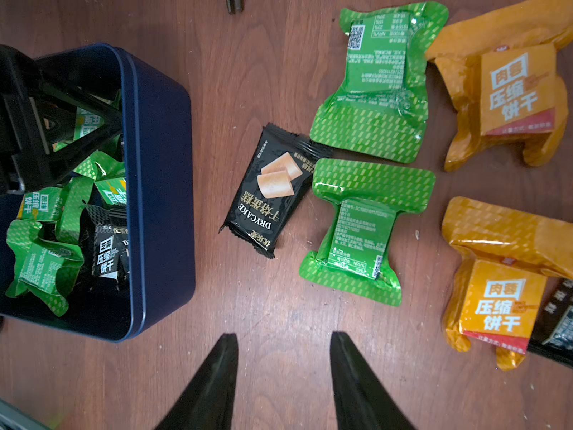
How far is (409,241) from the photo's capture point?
15.7 centimetres

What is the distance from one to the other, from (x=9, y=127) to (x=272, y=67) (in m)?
0.167

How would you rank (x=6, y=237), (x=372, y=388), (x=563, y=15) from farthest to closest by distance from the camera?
1. (x=6, y=237)
2. (x=563, y=15)
3. (x=372, y=388)

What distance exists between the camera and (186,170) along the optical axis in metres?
0.195

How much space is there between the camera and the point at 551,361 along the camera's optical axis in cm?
13.9

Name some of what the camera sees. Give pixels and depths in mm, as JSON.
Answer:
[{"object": "storage box", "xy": [161, 186], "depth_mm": 169}]

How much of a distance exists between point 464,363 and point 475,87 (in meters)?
0.155

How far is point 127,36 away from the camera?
216 mm

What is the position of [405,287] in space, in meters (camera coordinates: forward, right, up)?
(0.159, 0.079, -0.045)

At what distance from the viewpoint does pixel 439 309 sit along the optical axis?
154 mm

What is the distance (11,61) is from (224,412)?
0.679 ft

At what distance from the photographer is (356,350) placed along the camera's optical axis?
8.5cm

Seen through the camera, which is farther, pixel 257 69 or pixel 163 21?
pixel 163 21

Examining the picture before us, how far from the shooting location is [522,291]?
0.411ft

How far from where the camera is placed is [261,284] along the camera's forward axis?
0.628ft

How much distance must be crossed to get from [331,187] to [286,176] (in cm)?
3.2

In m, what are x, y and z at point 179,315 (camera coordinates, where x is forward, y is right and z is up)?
(0.219, -0.096, -0.084)

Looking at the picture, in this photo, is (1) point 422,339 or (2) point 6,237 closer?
(1) point 422,339
